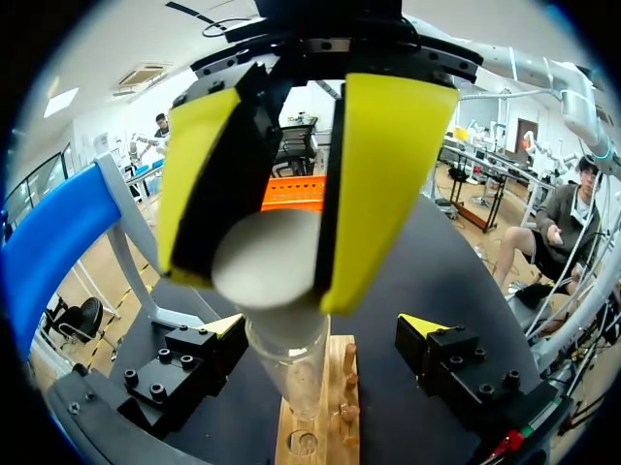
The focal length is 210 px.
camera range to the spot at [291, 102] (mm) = 3936
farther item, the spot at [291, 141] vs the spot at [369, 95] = spot at [291, 141]
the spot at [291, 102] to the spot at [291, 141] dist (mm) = 2308
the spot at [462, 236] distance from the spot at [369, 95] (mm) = 497
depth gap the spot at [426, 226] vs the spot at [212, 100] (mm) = 404
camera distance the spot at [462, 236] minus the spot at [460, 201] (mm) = -2013
